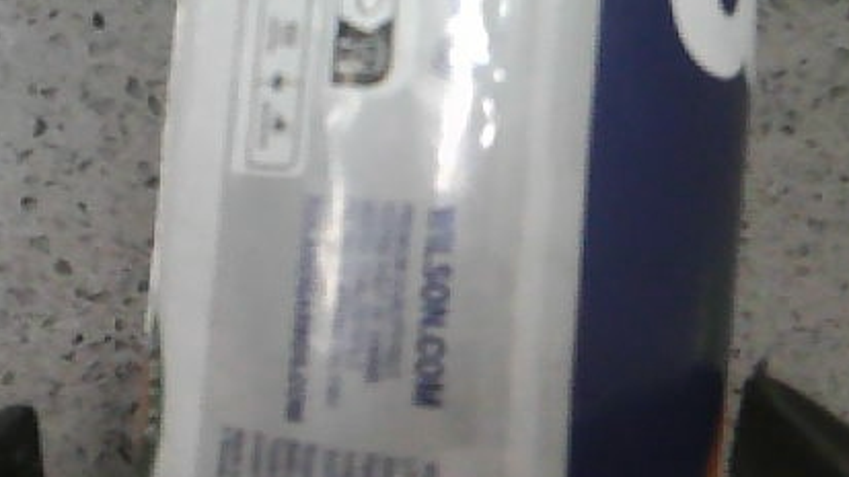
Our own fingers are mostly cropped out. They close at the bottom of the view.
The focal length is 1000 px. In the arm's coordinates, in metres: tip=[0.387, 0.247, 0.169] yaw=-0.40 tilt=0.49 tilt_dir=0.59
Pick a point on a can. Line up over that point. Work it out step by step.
Can: at (449, 233)
Going straight down, the gripper lands at: (391, 466)
Offset right in the picture ≈ -0.006 m (measured in the arm's xy plane; from this camera angle, the point appears right of the landing spot)
Offset up in the picture ≈ 0.027 m
Picture right, in the arm's axes = (cos(yaw), sin(yaw)) = (cos(-0.40), sin(-0.40)) = (0.921, -0.389)
Picture up, in the arm's axes = (-sin(yaw), cos(yaw)) = (0.389, 0.921)
Move = offset right · picture right + offset up · picture up = -0.006 · (0.921, -0.389) + 0.027 · (0.389, 0.921) = (0.005, 0.027) m
Target = tip + move = (0.387, 0.247) + (0.005, 0.027) = (0.392, 0.274) m
Length of the move = √(0.005² + 0.027²) = 0.027 m
Already lined up (within 0.02 m)? 0.027 ≥ 0.02, so no
